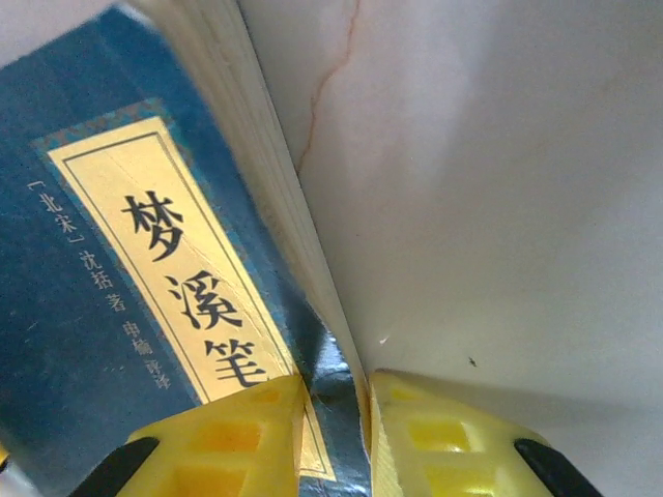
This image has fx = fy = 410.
Question: Say which is more distant from the camera: the spot at pixel [314, 321] or the spot at pixel [598, 146]. Tell me briefly.
Answer: The spot at pixel [314, 321].

Question: Let me know the depth of the spot at pixel [527, 445]. Tell me briefly.
Answer: Estimated at 2.4 in.

Question: How far is the spot at pixel [558, 253] from where the picture was taken? Tell me briefly.
Answer: I'd estimate 2.5 in.

Question: Estimate, in the real 3D scene, the distance from the spot at pixel [314, 321] to the spot at pixel [598, 146]. Tell me briefly.
Answer: About 2.1 in, straight-line.

